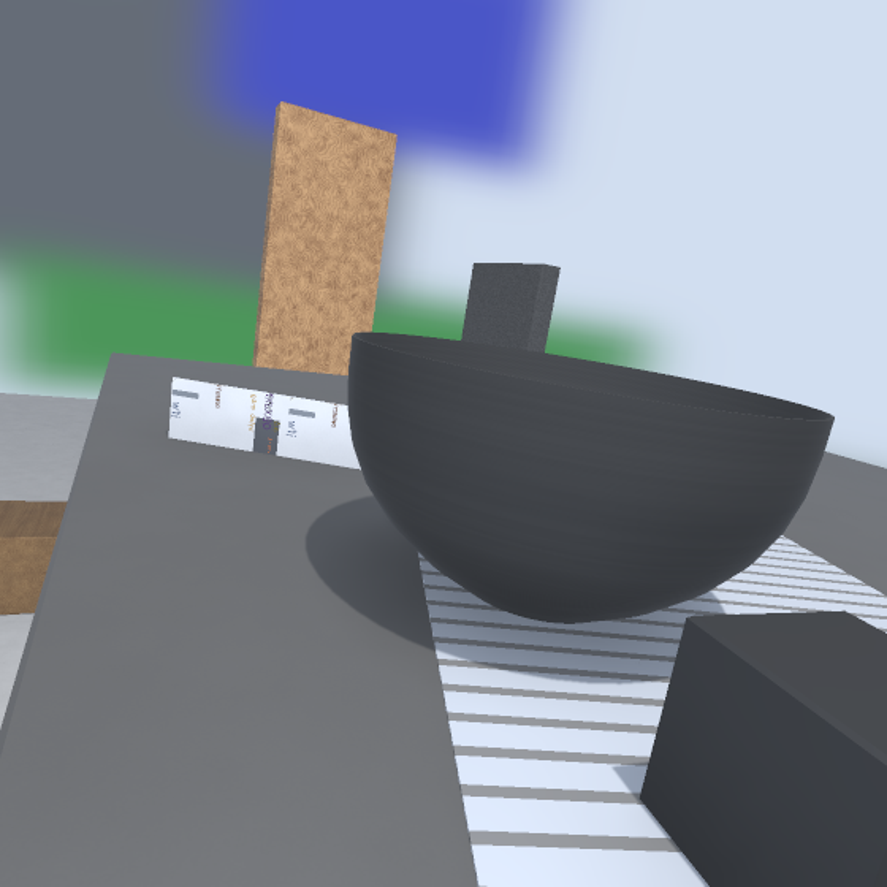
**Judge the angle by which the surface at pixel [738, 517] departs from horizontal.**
approx. 76 deg

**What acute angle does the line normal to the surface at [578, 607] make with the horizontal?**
approx. 48 deg

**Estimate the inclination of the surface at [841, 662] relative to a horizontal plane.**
approx. 0 deg

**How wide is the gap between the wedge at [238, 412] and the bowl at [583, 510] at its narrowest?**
approx. 8.6 cm

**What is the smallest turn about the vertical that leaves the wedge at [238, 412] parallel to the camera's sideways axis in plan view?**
approx. 3 deg

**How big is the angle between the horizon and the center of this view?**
approx. 12 deg

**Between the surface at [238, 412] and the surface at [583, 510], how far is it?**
approx. 28.5 cm

